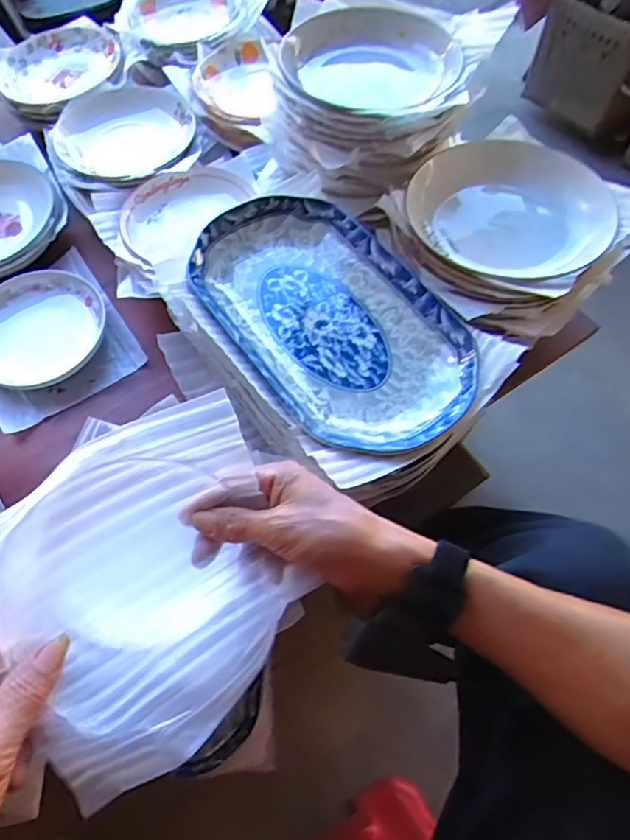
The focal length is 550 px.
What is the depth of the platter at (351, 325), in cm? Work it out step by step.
Endpoints: (218, 214), (440, 436)
Actual size ≈ 30.1 cm
Size in the image = √((440 − 218)² + (436 − 214)²) = 314 px
Distance = focal length × actual size ÷ size in the image = 550 × 30.1 ÷ 314 = 52.7 cm
